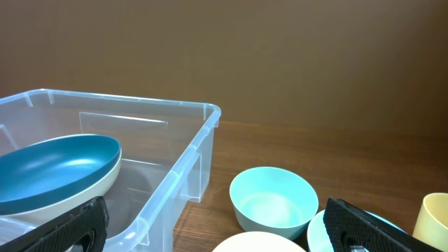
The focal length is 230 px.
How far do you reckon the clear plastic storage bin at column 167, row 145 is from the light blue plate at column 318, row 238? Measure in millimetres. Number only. 279
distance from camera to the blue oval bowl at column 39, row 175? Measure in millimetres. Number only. 371
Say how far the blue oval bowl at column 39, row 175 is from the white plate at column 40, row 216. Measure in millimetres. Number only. 143
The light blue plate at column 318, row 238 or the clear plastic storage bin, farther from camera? clear plastic storage bin
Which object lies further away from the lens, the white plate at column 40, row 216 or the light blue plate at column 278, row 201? light blue plate
